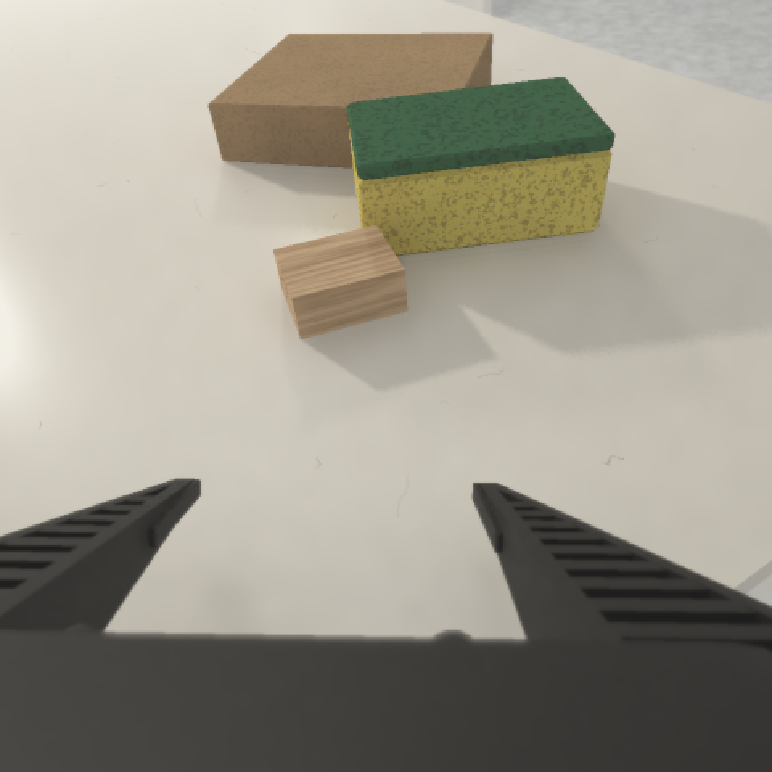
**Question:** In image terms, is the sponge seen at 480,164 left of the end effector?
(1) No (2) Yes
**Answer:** (1) No

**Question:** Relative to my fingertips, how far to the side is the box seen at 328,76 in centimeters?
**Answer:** Left 1.6 centimetres.

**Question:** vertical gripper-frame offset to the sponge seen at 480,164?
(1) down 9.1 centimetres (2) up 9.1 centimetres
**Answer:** (2) up 9.1 centimetres

